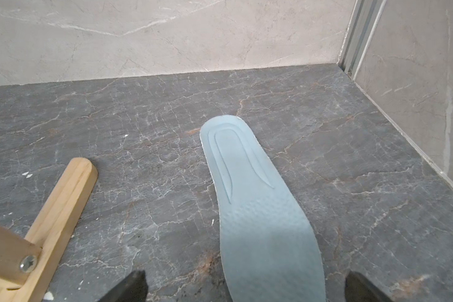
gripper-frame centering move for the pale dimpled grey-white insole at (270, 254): 0.02 metres to the right, 0.06 metres down
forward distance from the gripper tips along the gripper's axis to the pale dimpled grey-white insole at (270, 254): 0.06 metres
